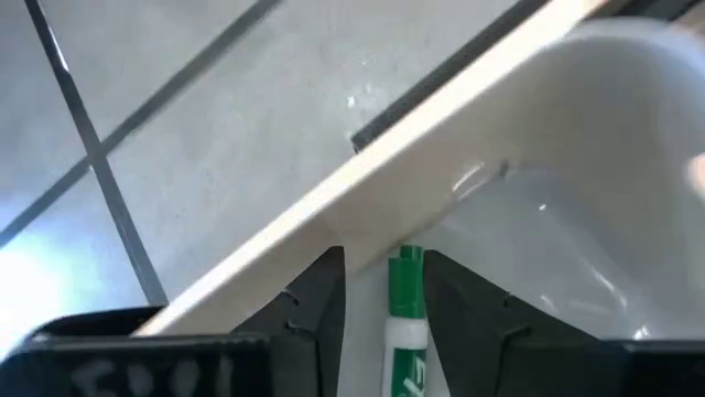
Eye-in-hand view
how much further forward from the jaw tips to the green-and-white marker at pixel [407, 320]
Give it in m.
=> About 0.02 meters along the axis.
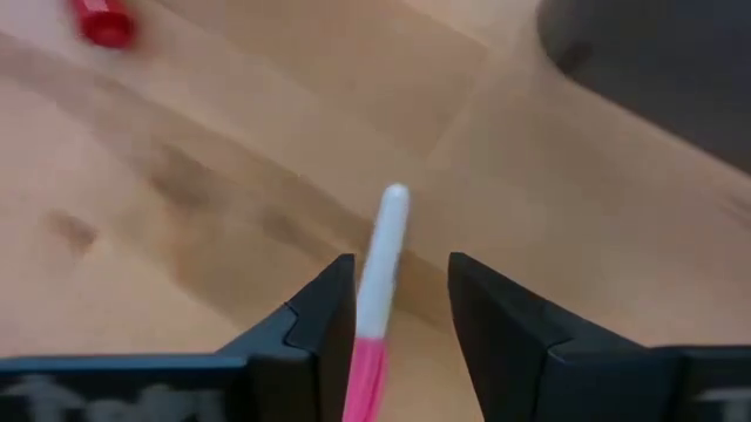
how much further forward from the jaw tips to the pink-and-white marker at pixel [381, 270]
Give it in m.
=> About 0.02 meters along the axis.
